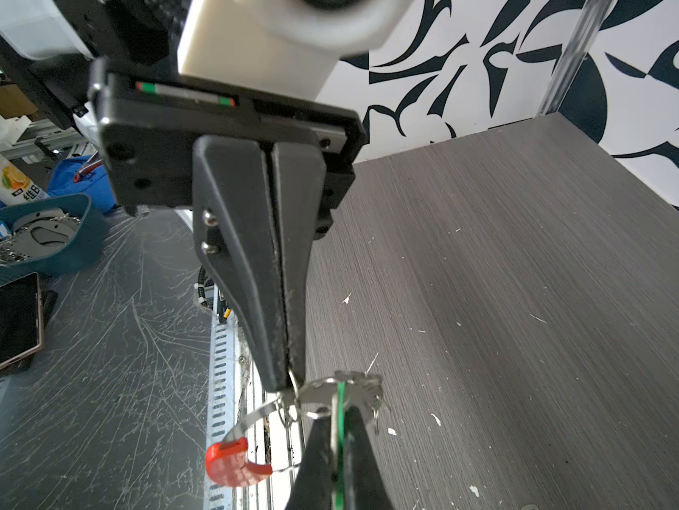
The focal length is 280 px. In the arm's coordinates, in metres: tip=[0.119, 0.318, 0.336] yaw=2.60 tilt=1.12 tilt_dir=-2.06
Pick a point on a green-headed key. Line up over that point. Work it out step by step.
Green-headed key: pixel (340, 424)
Where the gripper would land: (366, 472)
Gap right in the picture: about 0.002 m
Gap up in the picture: about -0.002 m
Picture right, in the arm's axes = (cos(yaw), sin(yaw)) = (cos(2.60), sin(2.60)) = (-0.857, 0.516)
Picture up, in the arm's axes = (-sin(yaw), cos(yaw)) = (-0.516, -0.857)
Move = gap right * picture right + gap up * picture up = 0.002 * (-0.857, 0.516) + (-0.002) * (-0.516, -0.857) = (-0.001, 0.003) m
Target = tip + move = (0.119, 0.318) + (-0.001, 0.003) = (0.118, 0.321) m
Length of the move = sqrt((-0.001)^2 + 0.003^2) = 0.003 m
Lined up to begin with (within 0.02 m)? 0.003 < 0.02, so yes
